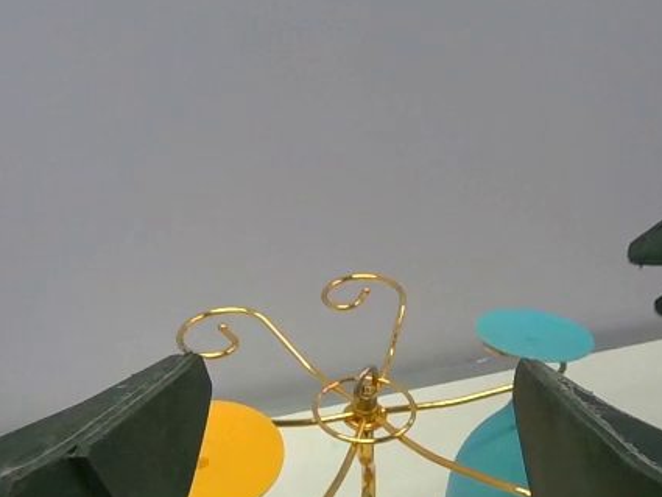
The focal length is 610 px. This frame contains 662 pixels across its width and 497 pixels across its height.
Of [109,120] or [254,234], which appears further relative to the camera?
[254,234]

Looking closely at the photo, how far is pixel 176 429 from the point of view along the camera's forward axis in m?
0.128

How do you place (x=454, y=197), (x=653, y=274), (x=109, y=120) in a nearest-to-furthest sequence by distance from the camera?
(x=109, y=120) < (x=454, y=197) < (x=653, y=274)

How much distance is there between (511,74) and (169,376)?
2.211 feet

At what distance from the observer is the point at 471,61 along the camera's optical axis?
0.693 metres

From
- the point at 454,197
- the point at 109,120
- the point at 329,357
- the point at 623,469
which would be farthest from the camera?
the point at 329,357

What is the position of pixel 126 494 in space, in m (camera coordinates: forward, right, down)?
(0.103, -0.035, 0.042)

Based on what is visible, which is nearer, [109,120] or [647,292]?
[109,120]

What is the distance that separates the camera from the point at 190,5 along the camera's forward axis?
605 millimetres

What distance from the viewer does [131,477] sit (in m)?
0.105

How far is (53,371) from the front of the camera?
2.434 ft

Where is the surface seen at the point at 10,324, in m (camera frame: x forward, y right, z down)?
(0.703, -0.359, 0.087)

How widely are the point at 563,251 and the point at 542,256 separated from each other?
33 mm

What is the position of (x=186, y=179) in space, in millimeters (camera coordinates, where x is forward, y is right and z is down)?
(677, -154, -72)

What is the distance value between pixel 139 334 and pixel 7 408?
0.184 metres

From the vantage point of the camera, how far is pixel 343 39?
651 millimetres

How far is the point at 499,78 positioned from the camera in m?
0.709

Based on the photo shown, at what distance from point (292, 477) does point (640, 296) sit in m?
0.609

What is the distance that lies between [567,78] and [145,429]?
0.735 meters

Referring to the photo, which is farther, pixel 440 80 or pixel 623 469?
pixel 440 80

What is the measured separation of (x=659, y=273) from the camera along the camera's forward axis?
909 millimetres

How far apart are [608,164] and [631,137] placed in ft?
0.147

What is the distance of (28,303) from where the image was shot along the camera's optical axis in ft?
2.289
